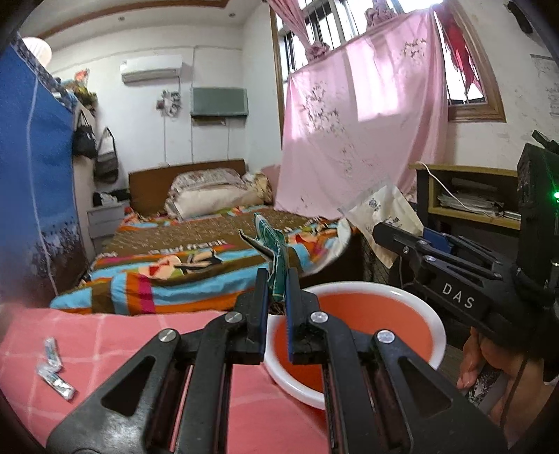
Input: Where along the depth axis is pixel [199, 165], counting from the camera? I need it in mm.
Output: I'd estimate 2332 mm.
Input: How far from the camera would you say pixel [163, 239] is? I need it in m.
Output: The depth is 1.184 m.
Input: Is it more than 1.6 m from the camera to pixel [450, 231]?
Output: Nope.
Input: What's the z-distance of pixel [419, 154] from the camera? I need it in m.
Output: It's 0.802 m away.
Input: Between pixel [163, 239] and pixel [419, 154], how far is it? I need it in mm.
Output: Approximately 1470 mm.
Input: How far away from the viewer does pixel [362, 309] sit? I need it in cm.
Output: It's 37.2 cm away.
